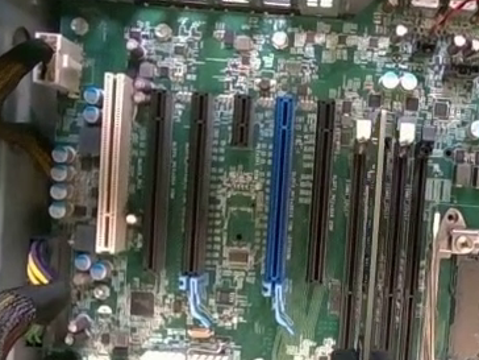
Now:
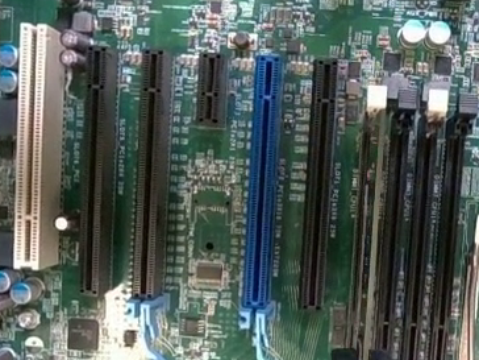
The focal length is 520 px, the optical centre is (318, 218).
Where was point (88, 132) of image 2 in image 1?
[152, 152]
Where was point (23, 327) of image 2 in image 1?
[97, 298]
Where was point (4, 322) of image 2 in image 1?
[82, 294]
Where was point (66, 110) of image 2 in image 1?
[132, 135]
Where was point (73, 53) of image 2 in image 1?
[141, 94]
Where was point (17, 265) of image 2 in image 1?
[98, 250]
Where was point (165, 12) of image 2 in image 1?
[207, 63]
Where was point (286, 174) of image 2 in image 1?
[296, 183]
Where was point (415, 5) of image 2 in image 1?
[391, 60]
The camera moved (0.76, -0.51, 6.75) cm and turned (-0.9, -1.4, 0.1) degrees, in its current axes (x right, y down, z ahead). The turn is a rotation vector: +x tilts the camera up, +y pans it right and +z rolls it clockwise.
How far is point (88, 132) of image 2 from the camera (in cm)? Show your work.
In image 1: (152, 152)
Lens distortion: small
Corrected for the turn = (152, 152) rotated by (0.9, 1.4, -0.1) degrees = (165, 144)
Disparity in x = 165 − 88 = 77 px
Pixels from centre = 165 − 318 = -153 px
Depth = (focal length × move right − pixels from centre × move ahead) / disparity = (520 × 0.76 − (-153) × 6.75) / 77 = (395.2 − (-1032.75)) / 77 = 1427.95 / 77 = 18.5 cm
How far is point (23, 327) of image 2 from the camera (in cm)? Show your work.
In image 1: (97, 298)
Lens distortion: small
Corrected for the turn = (97, 298) rotated by (0.9, 1.4, -0.1) degrees = (112, 289)
Disparity in x = 112 − 23 = 89 px
Pixels from centre = 112 − 318 = -206 px
Depth = (focal length × move right − pixels from centre × move ahead) / disparity = (520 × 0.76 − (-206) × 6.75) / 89 = (395.2 − (-1390.5)) / 89 = 1785.7 / 89 = 20.1 cm
